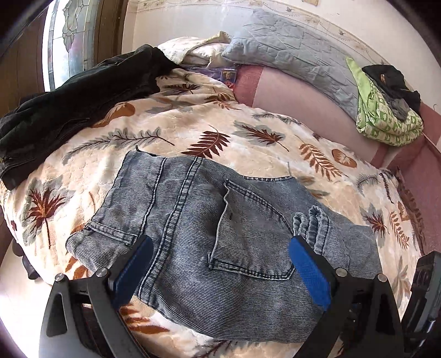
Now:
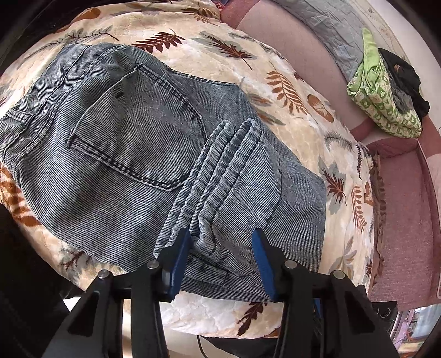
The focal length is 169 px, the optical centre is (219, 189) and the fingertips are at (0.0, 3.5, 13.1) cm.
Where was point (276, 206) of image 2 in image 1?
[348, 263]
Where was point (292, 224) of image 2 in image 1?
[360, 271]
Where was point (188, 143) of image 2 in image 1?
[285, 241]
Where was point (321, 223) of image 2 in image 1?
[376, 259]
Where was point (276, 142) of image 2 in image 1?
[333, 215]
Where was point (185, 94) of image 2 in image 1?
[267, 200]
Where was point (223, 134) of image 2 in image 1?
[303, 225]
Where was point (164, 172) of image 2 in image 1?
[280, 267]
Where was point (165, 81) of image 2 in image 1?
[252, 194]
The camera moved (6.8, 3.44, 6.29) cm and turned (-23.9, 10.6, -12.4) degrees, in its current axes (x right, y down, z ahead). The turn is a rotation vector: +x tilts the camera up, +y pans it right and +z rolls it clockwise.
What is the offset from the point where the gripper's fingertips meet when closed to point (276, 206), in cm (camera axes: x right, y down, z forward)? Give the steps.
Same point in image 1: (348, 263)
Lens distortion: too large to triangulate
Depth by eye ≈ 16.5 cm
Right of the camera = (x - centre x) * depth / focal length = (276 - 219) * 16.5 / 169 = 5.6 cm
Down from the camera = (y - centre y) * depth / focal length = (206 - 189) * 16.5 / 169 = 1.7 cm
From the fingertips = (right, down, depth) - fingertips = (5.6, 1.7, 16.5) - (0.0, 3.5, 13.1) = (5.6, -1.8, 3.4) cm
Between the fingers? no
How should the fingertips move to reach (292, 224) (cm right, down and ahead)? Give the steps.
Same point in image 1: (360, 271)
Lens distortion: too large to triangulate
Depth by eye ≈ 17.6 cm
Right of the camera ≈ 8.3 cm
Down from the camera ≈ 3.9 cm
From the fingertips = (right, down, depth) - fingertips = (8.3, 3.9, 17.6) - (0.0, 3.5, 13.1) = (8.3, 0.4, 4.5) cm
Between the fingers? no
